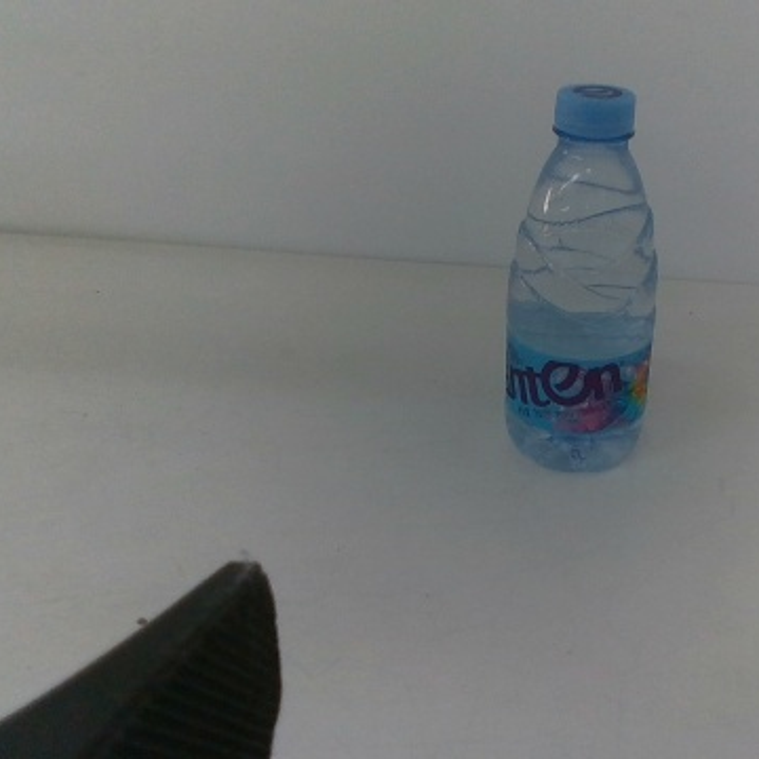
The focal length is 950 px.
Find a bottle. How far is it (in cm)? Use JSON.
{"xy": [587, 266], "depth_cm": 39.0}
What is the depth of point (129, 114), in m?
0.61
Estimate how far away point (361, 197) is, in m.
0.62
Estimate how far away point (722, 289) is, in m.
0.63
